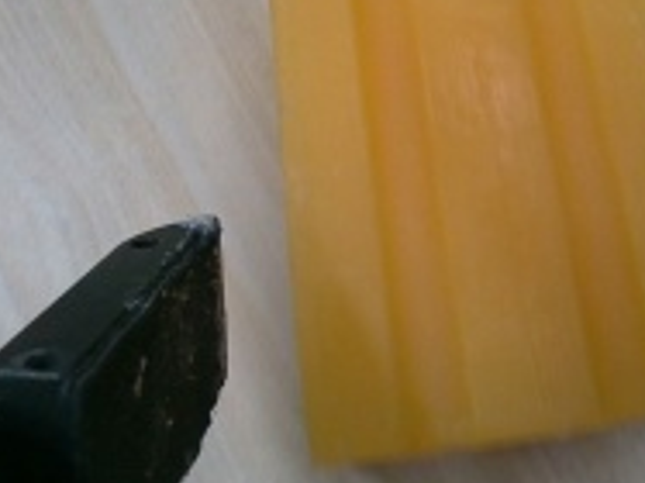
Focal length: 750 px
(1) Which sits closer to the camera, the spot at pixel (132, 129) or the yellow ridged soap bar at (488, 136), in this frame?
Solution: The nearer one is the yellow ridged soap bar at (488, 136).
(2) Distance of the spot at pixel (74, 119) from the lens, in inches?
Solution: The spot at pixel (74, 119) sits about 6.6 inches away.
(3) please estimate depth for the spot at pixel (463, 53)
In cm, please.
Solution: Its depth is about 12.9 centimeters.
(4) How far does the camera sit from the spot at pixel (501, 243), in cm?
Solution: Roughly 12.1 centimeters.
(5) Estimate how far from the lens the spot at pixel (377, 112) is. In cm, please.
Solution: Roughly 12.9 centimeters.
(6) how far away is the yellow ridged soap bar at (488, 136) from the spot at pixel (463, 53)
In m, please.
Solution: 0.016 meters
